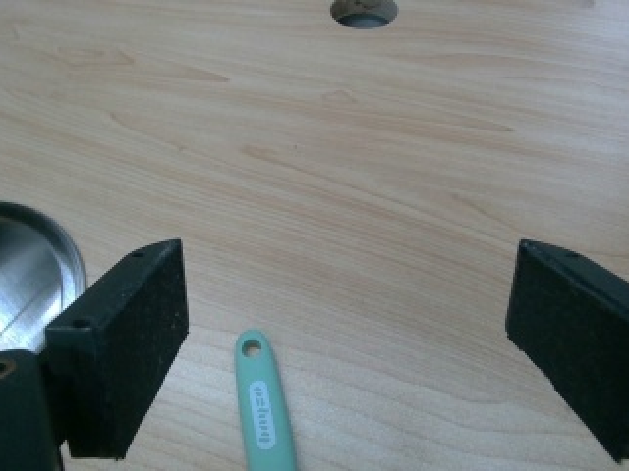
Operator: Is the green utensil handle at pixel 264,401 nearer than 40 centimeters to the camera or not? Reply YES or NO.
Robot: YES
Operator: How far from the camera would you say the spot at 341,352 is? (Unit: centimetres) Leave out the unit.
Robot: 17.6
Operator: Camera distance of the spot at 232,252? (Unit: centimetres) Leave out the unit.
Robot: 20.3
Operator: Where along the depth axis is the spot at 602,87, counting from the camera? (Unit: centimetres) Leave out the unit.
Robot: 25.7
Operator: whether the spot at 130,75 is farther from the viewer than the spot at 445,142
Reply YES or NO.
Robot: YES
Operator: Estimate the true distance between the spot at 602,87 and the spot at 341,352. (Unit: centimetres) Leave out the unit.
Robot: 22.9
